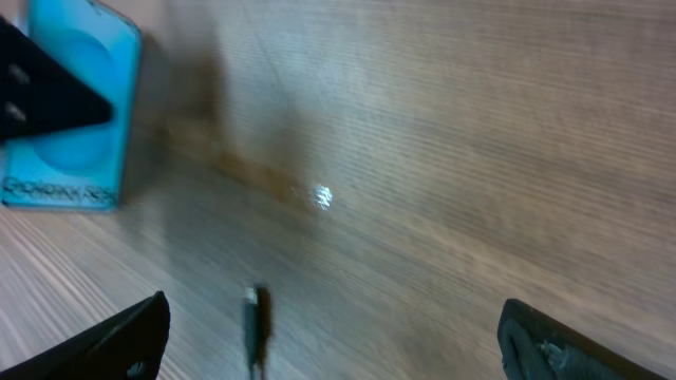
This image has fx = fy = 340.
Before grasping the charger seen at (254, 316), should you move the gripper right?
no
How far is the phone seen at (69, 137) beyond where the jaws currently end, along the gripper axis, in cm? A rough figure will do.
About 14 cm, forward only.
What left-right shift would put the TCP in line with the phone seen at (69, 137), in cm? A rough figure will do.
Roughly 17 cm left for the phone seen at (69, 137).
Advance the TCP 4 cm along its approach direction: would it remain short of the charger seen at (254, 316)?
yes
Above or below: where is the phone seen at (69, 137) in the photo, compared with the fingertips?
In the photo, the phone seen at (69, 137) is above the fingertips.
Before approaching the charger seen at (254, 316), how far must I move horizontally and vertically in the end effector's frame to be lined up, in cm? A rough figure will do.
To line the gripper up with the charger seen at (254, 316) in its own frame, it should move 4 cm left and 7 cm down.
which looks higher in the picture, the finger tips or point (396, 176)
In the picture, point (396, 176) appears higher than the finger tips.
